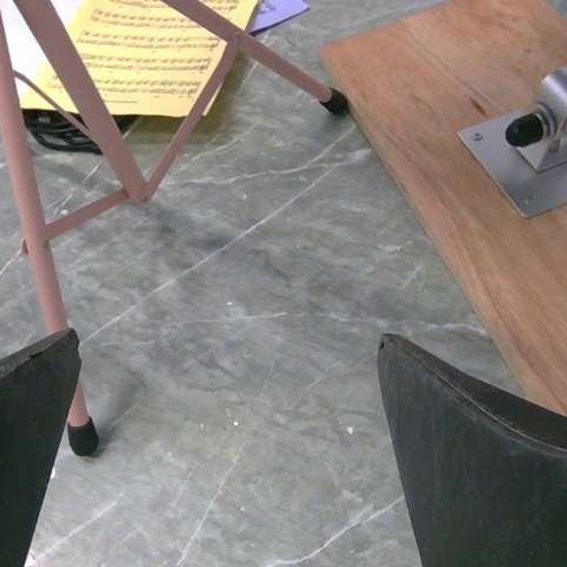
Operator: If detections are sorted by top-left-origin y in ascending order, which comes first, the leg at pixel x=83, y=440 or the small metal bracket at pixel x=549, y=188?
Robot: The small metal bracket
Operator: Tearing strips off a print of this image starting at its top, which of the leg at pixel x=83, y=440 or the small metal bracket at pixel x=549, y=188 is torn away first?
Robot: The small metal bracket
Operator: Would a block dropped immediately to the image-left of the small metal bracket at pixel x=549, y=188 crowd the space between the small metal bracket at pixel x=549, y=188 and the leg at pixel x=83, y=440?
Robot: Yes
Operator: Camera's view: is rightward or leftward the way to push the leg at pixel x=83, y=440 so it ends up touching the small metal bracket at pixel x=549, y=188?
Robot: Rightward
